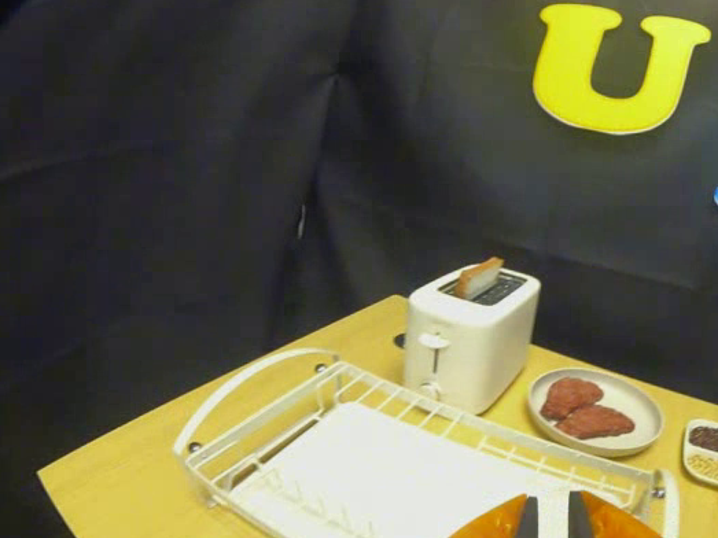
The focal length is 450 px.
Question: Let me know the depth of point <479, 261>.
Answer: 868 mm or so.

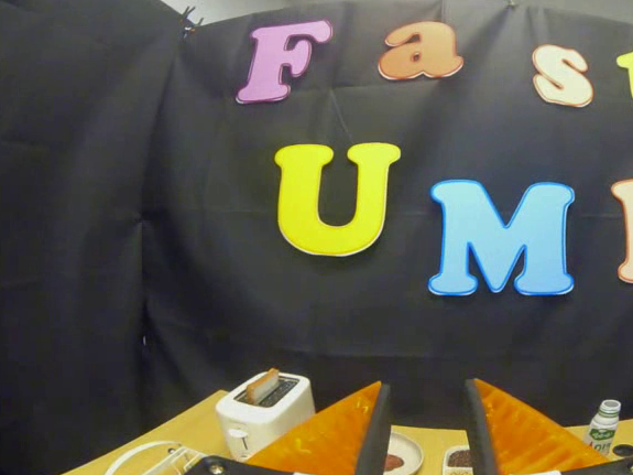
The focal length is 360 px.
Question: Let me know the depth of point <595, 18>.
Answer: 707 mm or so.

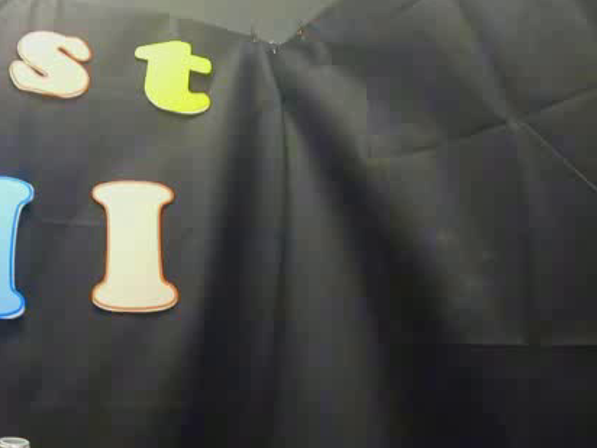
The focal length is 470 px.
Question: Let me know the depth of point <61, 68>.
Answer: 983 mm or so.

